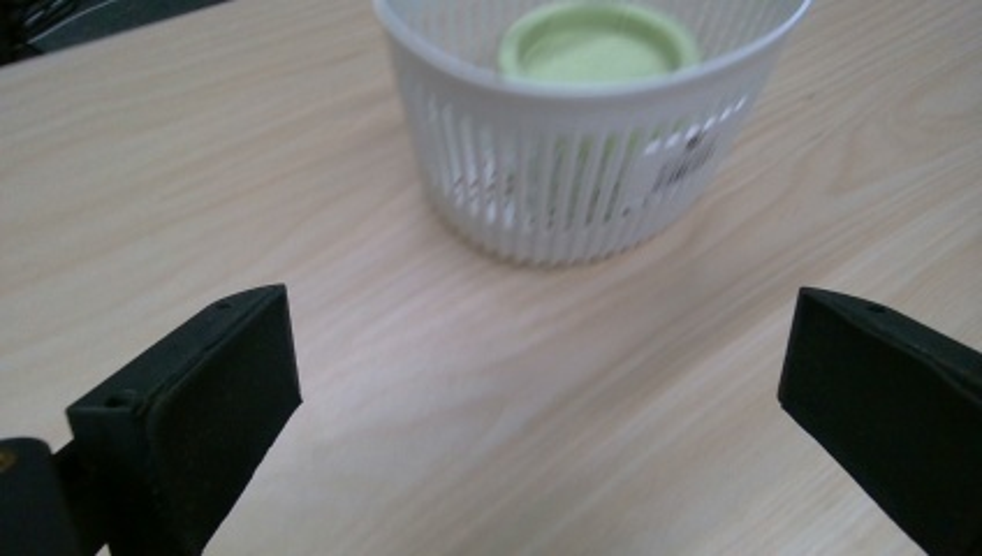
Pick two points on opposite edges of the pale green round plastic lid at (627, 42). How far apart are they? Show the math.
Physical size ≈ 9.0 cm
Opposite edges: (501, 42), (695, 42)
Size in pixels = 695 - 501 = 194 px
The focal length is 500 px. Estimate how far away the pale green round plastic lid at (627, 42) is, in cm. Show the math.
Depth = focal length × physical size / size in pixels = 500 × 9.0 / 194 = 23.2 cm
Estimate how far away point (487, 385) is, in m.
0.20
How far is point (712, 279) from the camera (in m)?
0.23
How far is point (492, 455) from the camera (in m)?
0.19
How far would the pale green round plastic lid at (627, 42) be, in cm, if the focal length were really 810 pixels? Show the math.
Depth = focal length × physical size / size in pixels = 810 × 9.0 / 194 = 37.6 cm
